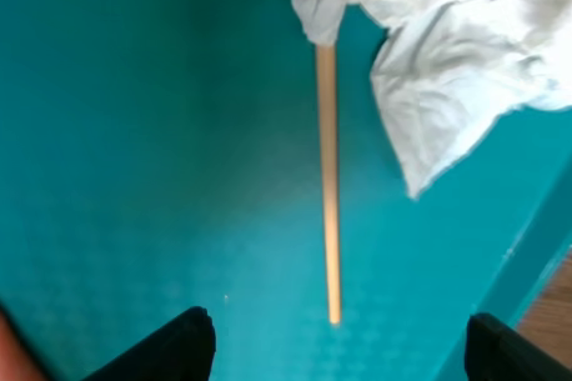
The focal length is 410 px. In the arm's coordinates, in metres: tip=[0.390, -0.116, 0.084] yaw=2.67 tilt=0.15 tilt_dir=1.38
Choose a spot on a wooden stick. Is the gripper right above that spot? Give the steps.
Wooden stick: pixel (327, 59)
Where the gripper would land: (331, 148)
Gap right in the picture ~ -0.001 m
Gap up in the picture ~ 0.038 m
Picture right, in the arm's axes = (cos(yaw), sin(yaw)) = (cos(2.67), sin(2.67)) = (-0.891, 0.454)
Picture up, in the arm's axes = (-sin(yaw), cos(yaw)) = (-0.454, -0.891)
Move = gap right * picture right + gap up * picture up = -0.001 * (-0.891, 0.454) + 0.038 * (-0.454, -0.891) = (-0.016, -0.034) m
Goal = tip + move = (0.390, -0.116) + (-0.016, -0.034) = (0.374, -0.150) m
Length of the move = sqrt((-0.016)**2 + (-0.034)**2) = 0.038 m
Lined up (within 0.02 m)? 0.038 >= 0.02, so no
